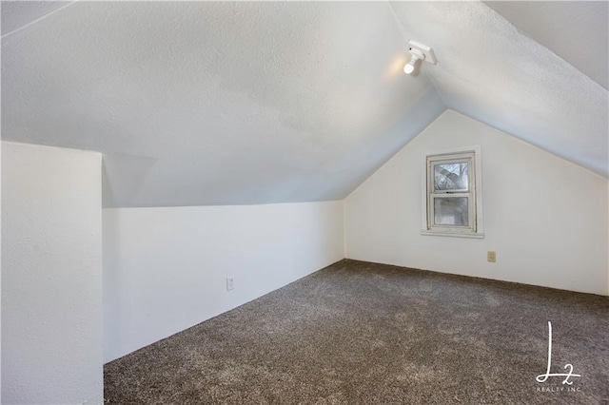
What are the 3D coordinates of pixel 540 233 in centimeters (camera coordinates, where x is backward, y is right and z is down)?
(-266, 238, 31)

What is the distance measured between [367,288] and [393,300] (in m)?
0.37

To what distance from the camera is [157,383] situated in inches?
53.4

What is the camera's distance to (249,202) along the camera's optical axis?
95.7 inches

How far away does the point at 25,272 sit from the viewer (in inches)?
40.7

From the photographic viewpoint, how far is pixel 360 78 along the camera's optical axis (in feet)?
5.40

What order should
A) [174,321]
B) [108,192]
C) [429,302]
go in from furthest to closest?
[429,302]
[174,321]
[108,192]

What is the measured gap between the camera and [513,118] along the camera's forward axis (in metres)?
2.01

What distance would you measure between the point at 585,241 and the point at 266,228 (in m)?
3.02

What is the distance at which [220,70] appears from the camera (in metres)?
1.11

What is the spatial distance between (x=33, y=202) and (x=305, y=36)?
1302mm

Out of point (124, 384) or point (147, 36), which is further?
point (124, 384)

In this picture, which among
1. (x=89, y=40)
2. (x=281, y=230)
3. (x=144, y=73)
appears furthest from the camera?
(x=281, y=230)

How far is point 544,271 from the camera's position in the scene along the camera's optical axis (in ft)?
8.74

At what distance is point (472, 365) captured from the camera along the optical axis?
1.46 meters

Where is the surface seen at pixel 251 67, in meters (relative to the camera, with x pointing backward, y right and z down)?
(-1.17, -0.23, -0.59)

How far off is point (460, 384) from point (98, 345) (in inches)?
69.0

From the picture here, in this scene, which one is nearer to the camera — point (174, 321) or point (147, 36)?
point (147, 36)

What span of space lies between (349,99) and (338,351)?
1.63m

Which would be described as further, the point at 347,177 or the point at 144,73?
the point at 347,177

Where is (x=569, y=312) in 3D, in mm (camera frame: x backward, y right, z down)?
(-2086, 2090, 867)

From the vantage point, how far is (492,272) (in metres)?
2.93

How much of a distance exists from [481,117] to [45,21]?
313 centimetres
